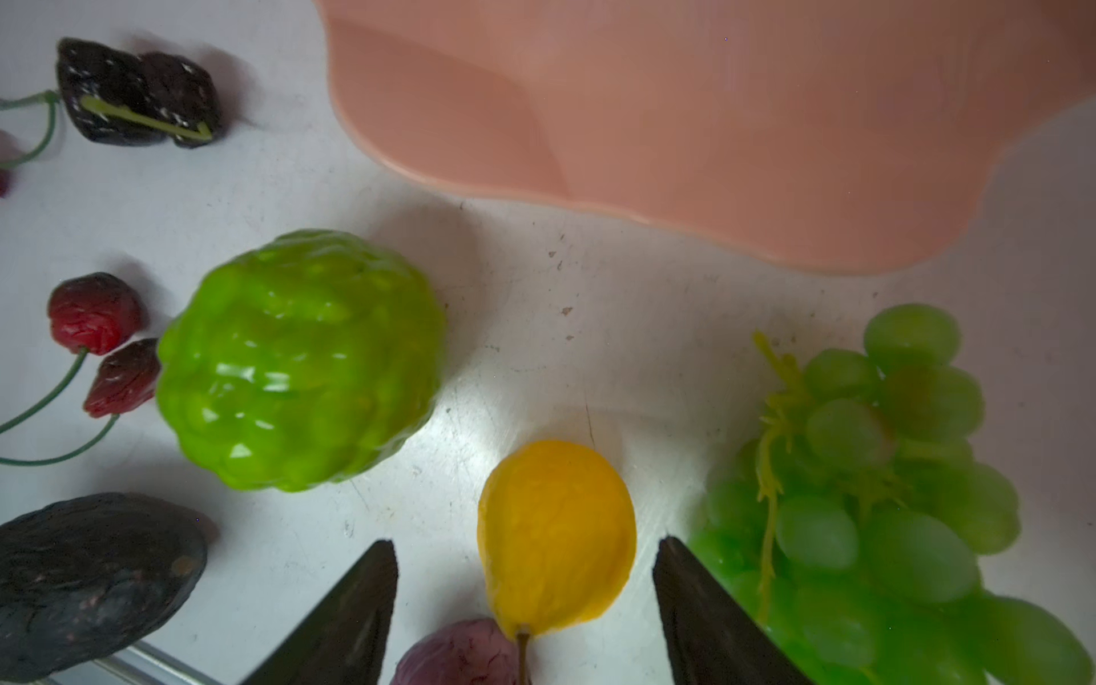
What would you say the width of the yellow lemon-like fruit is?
4.7 centimetres
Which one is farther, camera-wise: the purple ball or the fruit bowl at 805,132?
the purple ball
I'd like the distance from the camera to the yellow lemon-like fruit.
10.9 centimetres
